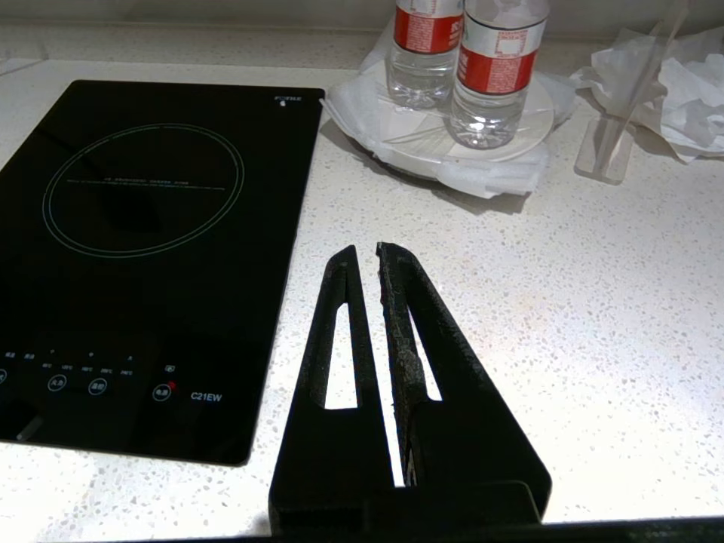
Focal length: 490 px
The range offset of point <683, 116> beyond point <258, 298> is ten centimetres.
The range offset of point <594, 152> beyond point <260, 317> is thirteen centimetres.
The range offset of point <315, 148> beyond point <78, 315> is fourteen centimetres.
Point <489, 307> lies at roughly thirty-eight centimetres from the camera.
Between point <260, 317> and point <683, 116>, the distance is forty-four centimetres.
